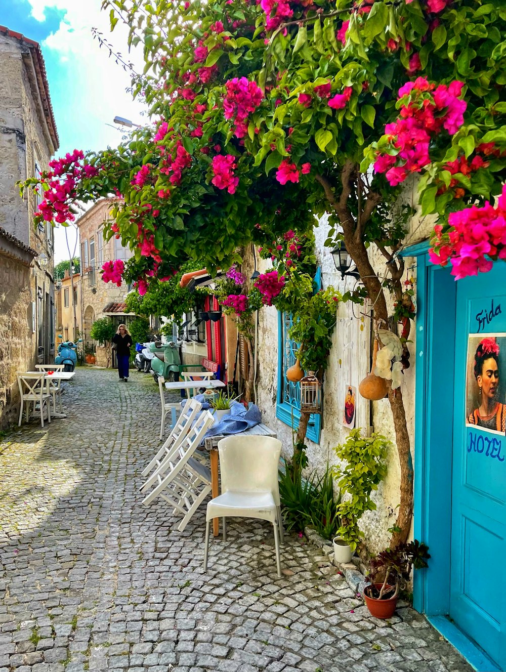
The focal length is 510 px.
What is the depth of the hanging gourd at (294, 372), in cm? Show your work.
Edges: (300, 365), (287, 379)
Physical size ~ 18.9 cm
Size in the image = sqrt((300 - 287)**2 + (379 - 365)**2) = 19 px
Depth = focal length * physical size / size in the image = 510 * 18.9 / 19 = 507.3 cm
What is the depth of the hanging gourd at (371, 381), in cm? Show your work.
Edges: (374, 339), (386, 396)
Physical size ~ 36.0 cm
Size in the image = sqrt((386 - 374)**2 + (396 - 339)**2) = 58 px
Depth = focal length * physical size / size in the image = 510 * 36.0 / 58 = 316.6 cm
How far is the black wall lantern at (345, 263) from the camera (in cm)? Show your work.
Edges: (338, 242), (358, 280)
Physical size ~ 32.4 cm
Size in the image = sqrt((358 - 338)**2 + (280 - 242)**2) = 43 px
Depth = focal length * physical size / size in the image = 510 * 32.4 / 43 = 384.3 cm
